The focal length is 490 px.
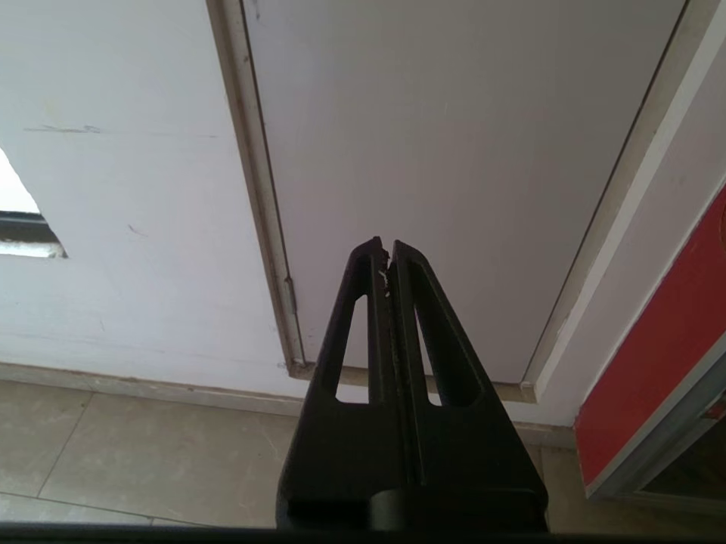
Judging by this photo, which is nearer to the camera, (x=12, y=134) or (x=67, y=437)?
(x=12, y=134)

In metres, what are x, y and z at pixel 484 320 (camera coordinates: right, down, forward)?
(0.243, 0.098, 0.994)

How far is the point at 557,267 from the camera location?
2.856 feet

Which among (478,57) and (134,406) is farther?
(134,406)

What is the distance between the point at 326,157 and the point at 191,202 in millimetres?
247

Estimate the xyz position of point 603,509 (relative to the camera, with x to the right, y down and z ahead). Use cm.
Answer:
(53.1, 52.6, 109.8)

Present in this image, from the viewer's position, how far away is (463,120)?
2.293 ft

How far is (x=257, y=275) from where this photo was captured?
36.90 inches

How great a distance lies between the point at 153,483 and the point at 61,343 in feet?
1.380

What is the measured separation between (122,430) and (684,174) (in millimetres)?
1325

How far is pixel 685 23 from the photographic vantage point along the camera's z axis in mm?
586

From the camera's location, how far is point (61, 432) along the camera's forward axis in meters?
1.260

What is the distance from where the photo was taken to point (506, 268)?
2.913 ft

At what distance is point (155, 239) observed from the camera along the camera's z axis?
0.901m

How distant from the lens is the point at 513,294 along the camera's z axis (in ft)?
3.058

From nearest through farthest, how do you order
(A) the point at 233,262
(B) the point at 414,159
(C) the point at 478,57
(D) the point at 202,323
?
(C) the point at 478,57
(B) the point at 414,159
(A) the point at 233,262
(D) the point at 202,323

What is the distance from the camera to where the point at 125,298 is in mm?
1042

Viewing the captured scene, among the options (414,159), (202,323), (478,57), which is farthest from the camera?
(202,323)

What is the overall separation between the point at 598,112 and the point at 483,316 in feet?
1.447

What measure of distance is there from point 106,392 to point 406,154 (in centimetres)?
108.8

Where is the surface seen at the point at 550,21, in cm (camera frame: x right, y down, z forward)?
(22.4, -29.8, 59.8)

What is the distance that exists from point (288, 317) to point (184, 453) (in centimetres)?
48.0

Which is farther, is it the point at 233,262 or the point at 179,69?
the point at 233,262
